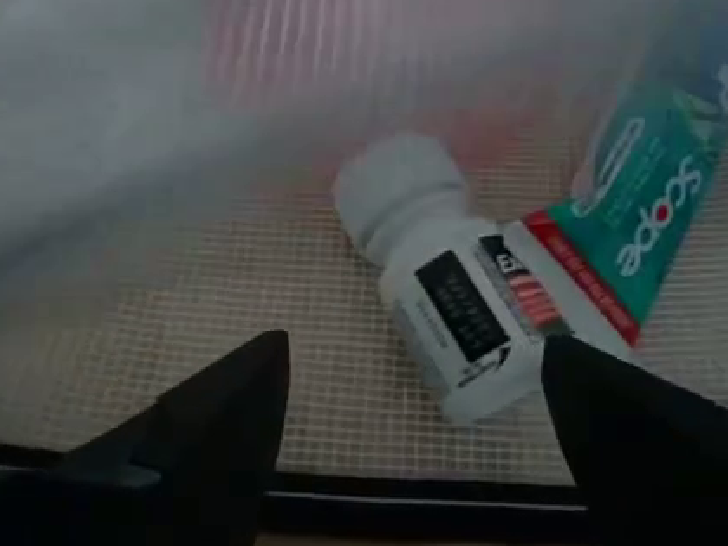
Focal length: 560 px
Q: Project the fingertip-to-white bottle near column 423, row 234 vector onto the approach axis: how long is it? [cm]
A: Looks like 5.0 centimetres.
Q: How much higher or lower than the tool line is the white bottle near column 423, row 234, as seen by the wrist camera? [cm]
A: Jog 1.0 centimetres up.
